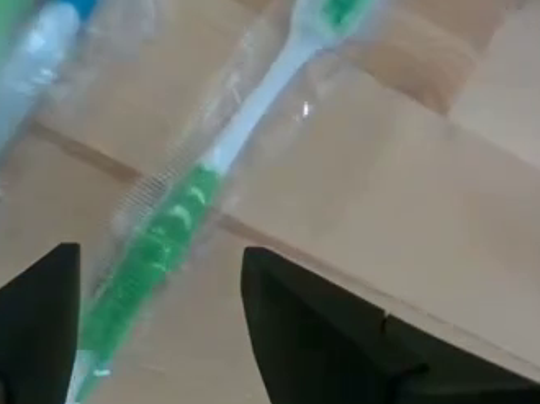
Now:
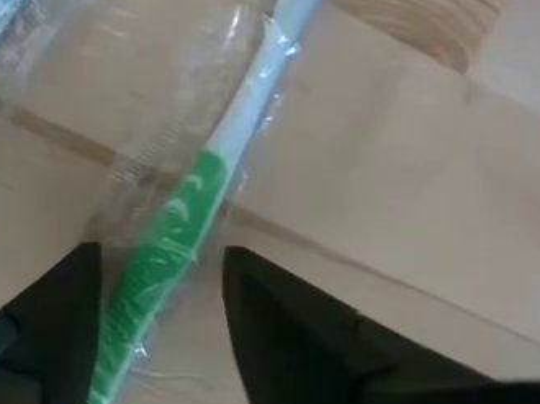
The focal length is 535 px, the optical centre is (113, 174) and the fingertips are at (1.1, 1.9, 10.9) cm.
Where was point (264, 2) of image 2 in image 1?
[271, 49]
